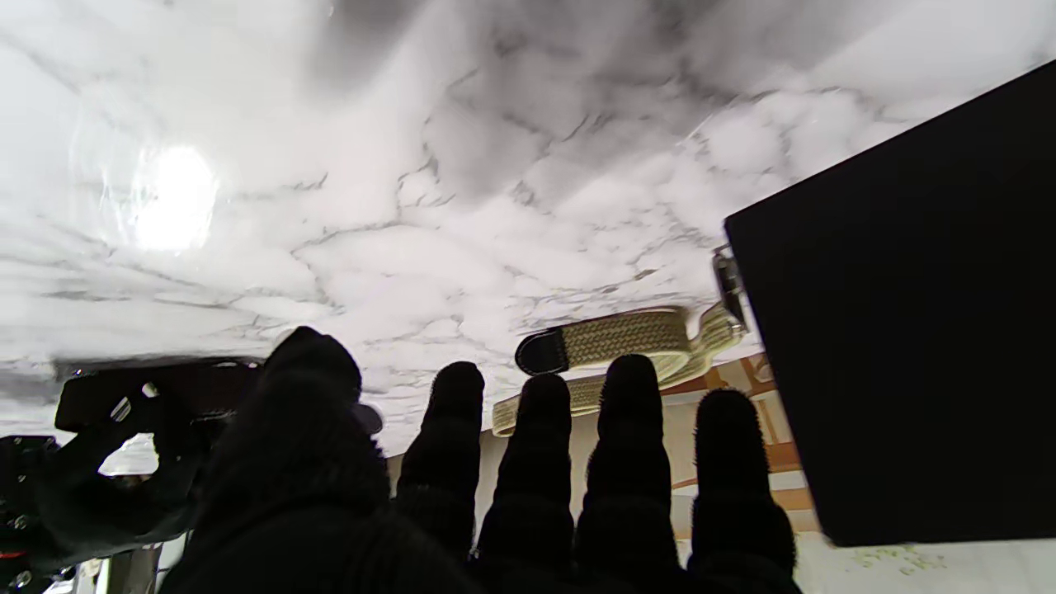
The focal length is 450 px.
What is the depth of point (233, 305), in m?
0.245
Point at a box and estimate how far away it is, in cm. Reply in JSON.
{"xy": [907, 313], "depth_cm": 16.3}
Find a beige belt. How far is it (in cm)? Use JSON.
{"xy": [619, 338], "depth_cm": 31.7}
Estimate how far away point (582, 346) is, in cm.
32.4
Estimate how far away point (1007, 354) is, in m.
0.143
